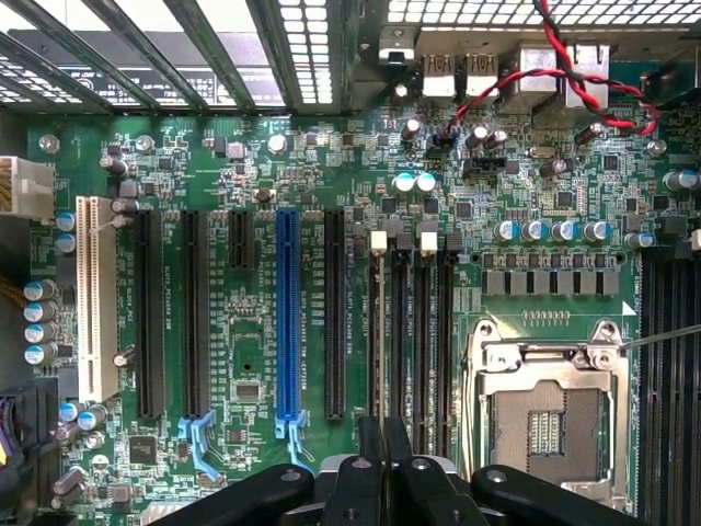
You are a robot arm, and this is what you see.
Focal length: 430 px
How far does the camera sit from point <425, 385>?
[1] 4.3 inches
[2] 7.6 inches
2
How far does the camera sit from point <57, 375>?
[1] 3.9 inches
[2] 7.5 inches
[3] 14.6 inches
2
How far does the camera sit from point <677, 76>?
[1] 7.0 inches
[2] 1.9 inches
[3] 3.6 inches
1
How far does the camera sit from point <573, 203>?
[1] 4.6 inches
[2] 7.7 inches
2
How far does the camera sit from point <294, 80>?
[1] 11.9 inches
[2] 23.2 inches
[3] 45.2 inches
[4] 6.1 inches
4
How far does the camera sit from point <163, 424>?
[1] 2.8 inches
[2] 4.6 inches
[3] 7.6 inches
3
